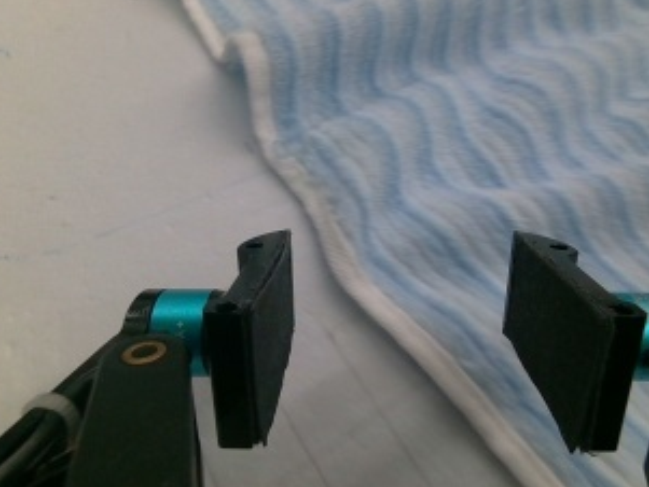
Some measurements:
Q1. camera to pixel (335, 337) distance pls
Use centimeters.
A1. Depth: 12.4 cm.

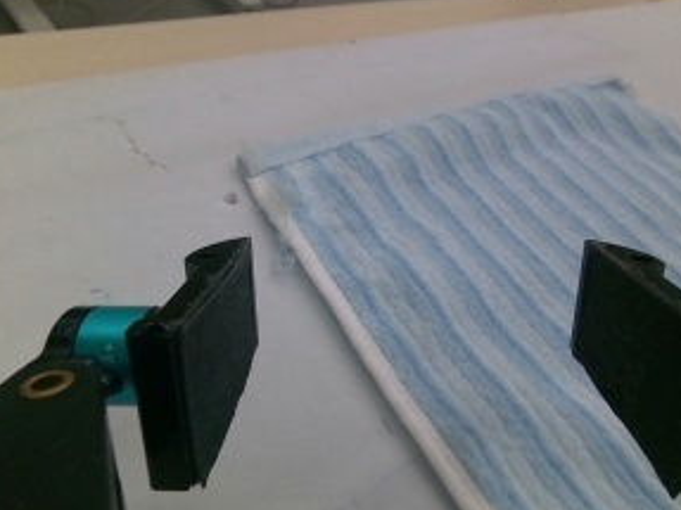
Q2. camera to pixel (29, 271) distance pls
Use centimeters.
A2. Depth: 16.5 cm.

